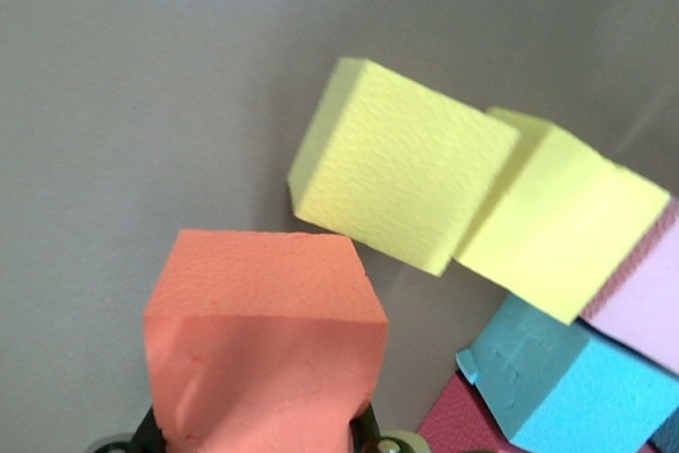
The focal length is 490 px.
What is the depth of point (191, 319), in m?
0.113
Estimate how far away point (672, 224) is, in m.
0.191
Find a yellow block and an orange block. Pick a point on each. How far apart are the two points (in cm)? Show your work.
Yellow block: pixel (398, 163), depth ≈ 16.7 cm
Orange block: pixel (266, 325), depth ≈ 11.6 cm
Difference in the image plane ≈ 6.1 cm
Depth difference = 16.7 - 11.6 = 5.1 cm
Distance = sqrt(difference in the image plane^2 + depth difference^2) = sqrt(6.1^2 + 5.1^2) = 8.0 cm
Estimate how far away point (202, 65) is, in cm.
21.6
